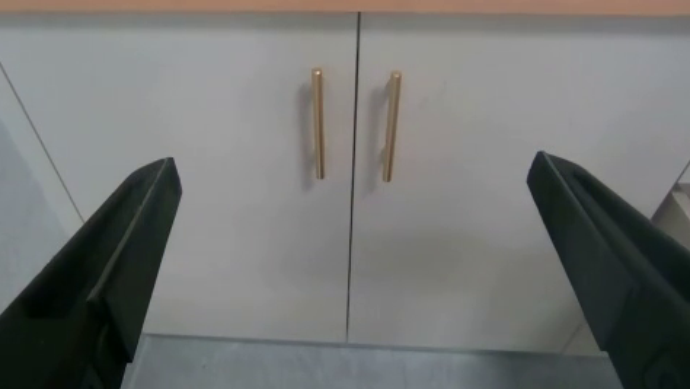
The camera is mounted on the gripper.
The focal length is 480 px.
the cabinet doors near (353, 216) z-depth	65 cm.
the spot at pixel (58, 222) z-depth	66 cm.
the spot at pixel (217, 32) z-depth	47 cm.
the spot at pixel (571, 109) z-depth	53 cm.
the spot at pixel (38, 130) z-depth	55 cm.
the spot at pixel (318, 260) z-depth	72 cm.
